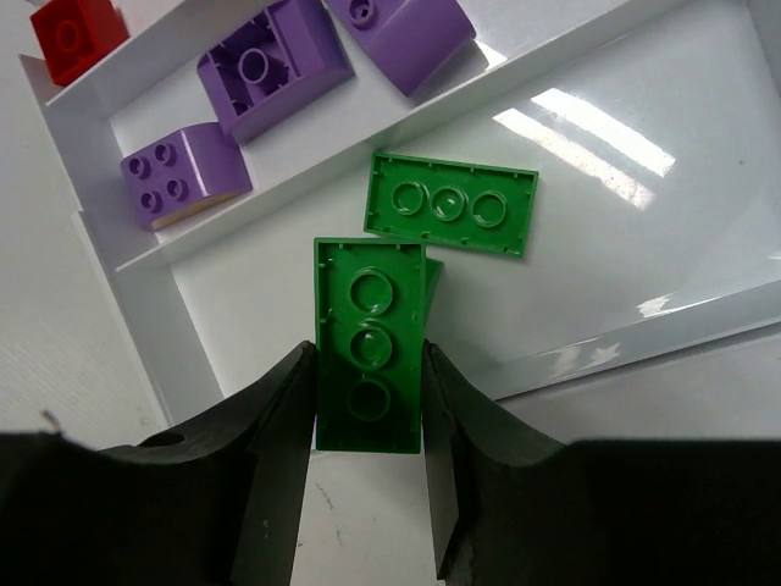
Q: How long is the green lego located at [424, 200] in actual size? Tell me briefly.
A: A ruler laid along the green lego located at [424, 200] would read about 6.4 cm.
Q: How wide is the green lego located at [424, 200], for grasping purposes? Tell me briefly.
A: Measured across, the green lego located at [424, 200] comes to 3.1 cm.
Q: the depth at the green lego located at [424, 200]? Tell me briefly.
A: The green lego located at [424, 200] lies at roughly 18.7 cm from the camera.
